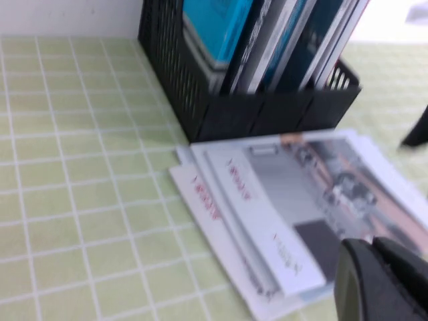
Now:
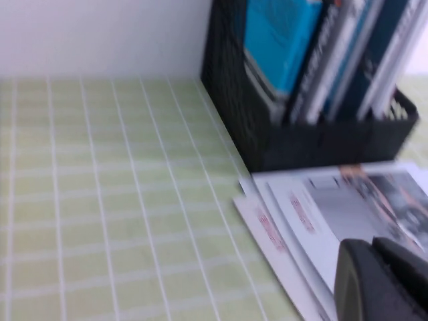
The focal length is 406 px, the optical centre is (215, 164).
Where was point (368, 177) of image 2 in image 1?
[308, 144]
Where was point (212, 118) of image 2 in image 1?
[150, 83]
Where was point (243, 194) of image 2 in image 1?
[179, 163]
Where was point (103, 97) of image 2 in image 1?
[26, 58]
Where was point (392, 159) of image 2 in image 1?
[334, 127]
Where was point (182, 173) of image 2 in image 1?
[114, 141]
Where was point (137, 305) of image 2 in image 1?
[57, 282]
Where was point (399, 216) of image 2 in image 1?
[336, 182]
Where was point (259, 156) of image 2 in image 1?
[196, 122]
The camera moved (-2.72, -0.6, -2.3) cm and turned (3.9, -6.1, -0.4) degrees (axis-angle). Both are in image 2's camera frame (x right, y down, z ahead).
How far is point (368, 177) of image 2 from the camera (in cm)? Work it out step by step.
In image 1: (308, 144)
Lens distortion: small
Corrected for the turn = (308, 144) rotated by (-3.9, 6.1, 0.4) degrees = (355, 172)
Parallax in x = 355 - 368 = -13 px
Pixels from centre = 355 - 215 = 140 px
Depth = (focal length * move right - pixels from centre * move ahead) / parallax = (406 * (-2.72) - 140 * (-2.3)) / (-13) = (-1104.32 - (-322)) / (-13) = -782.32 / (-13) = 60.2 cm
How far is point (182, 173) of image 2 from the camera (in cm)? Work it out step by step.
In image 1: (114, 141)
Lens distortion: small
Corrected for the turn = (114, 141) rotated by (-3.9, 6.1, 0.4) degrees = (159, 168)
Parallax in x = 159 - 182 = -23 px
Pixels from centre = 159 - 215 = -56 px
Depth = (focal length * move right - pixels from centre * move ahead) / parallax = (406 * (-2.72) - (-56) * (-2.3)) / (-23) = (-1104.32 - 128.8) / (-23) = -1233.12 / (-23) = 53.6 cm
